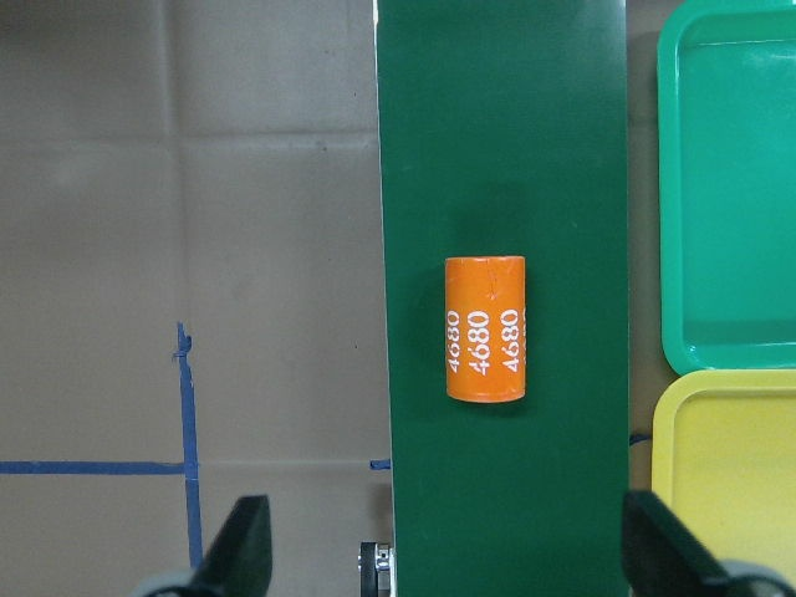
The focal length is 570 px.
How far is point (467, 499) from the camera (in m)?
0.363
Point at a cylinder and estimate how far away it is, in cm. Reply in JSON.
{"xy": [485, 286], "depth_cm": 32.5}
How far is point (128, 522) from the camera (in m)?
0.449
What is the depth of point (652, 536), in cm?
12.8
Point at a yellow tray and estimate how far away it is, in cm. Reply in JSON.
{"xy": [725, 423], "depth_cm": 42.5}
